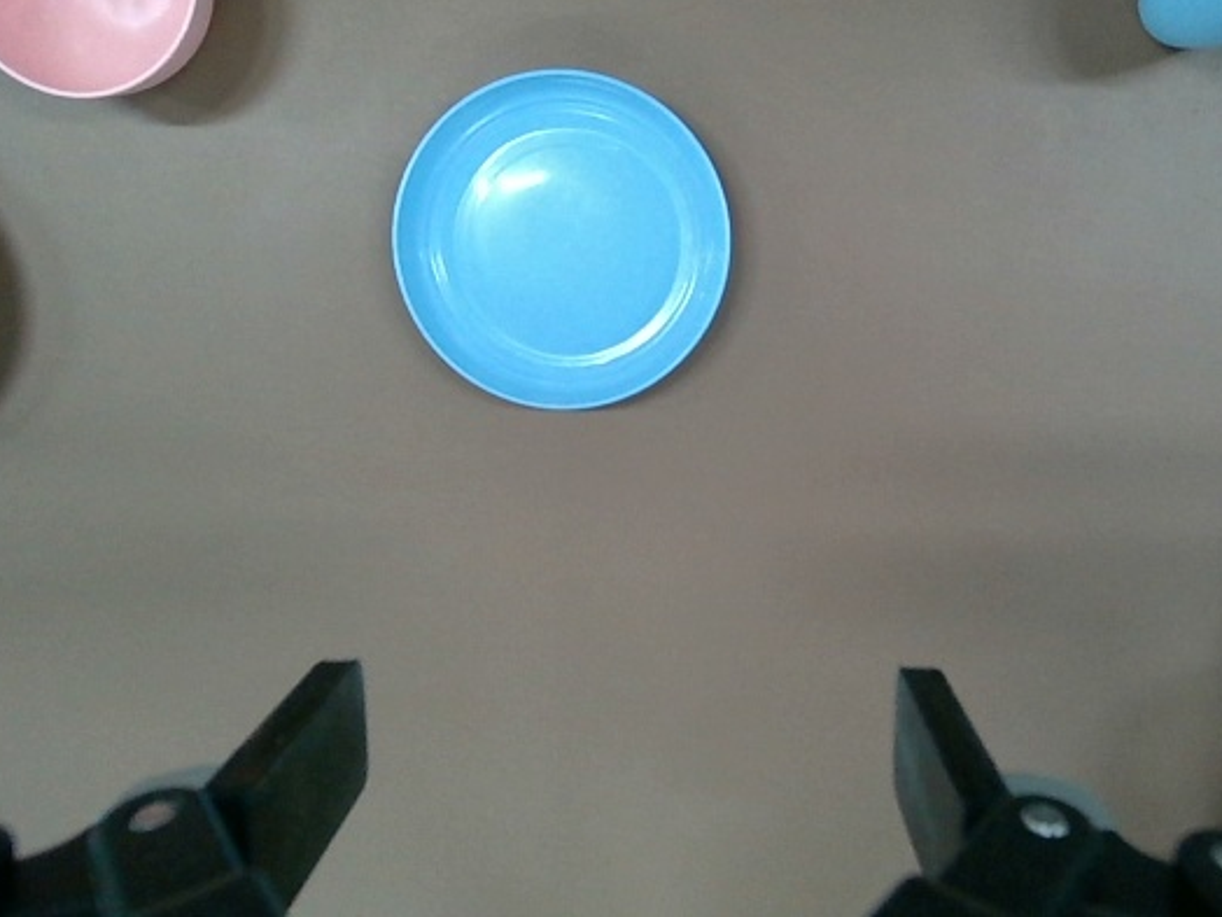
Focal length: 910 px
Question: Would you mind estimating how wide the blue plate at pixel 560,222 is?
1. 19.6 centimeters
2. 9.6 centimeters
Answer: 1

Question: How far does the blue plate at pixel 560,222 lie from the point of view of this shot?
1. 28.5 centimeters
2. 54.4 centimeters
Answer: 2

